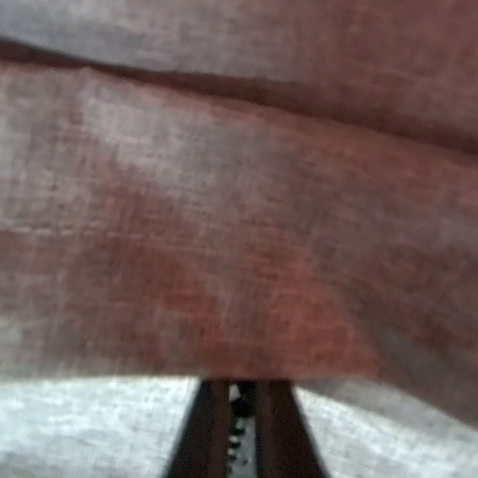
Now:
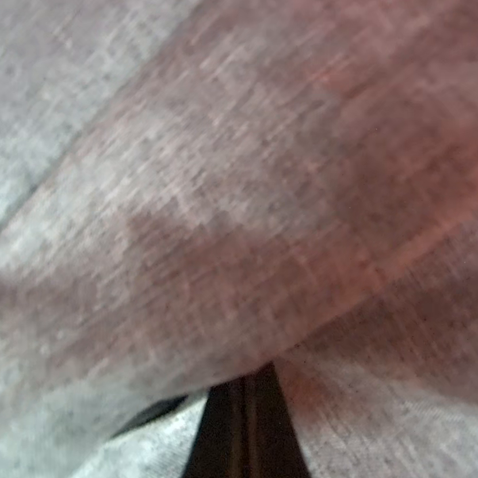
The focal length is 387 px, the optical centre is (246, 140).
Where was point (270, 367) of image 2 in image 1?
on the gripper
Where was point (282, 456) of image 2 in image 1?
on the gripper
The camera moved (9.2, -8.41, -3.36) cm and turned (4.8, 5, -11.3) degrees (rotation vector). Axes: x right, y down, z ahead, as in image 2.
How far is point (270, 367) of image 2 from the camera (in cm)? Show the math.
In image 1: it moves with the camera, so can't triangulate
Depth by eye ≈ 8.0 cm
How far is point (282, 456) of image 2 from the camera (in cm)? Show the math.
In image 1: it moves with the camera, so can't triangulate
Depth by eye ≈ 6.1 cm
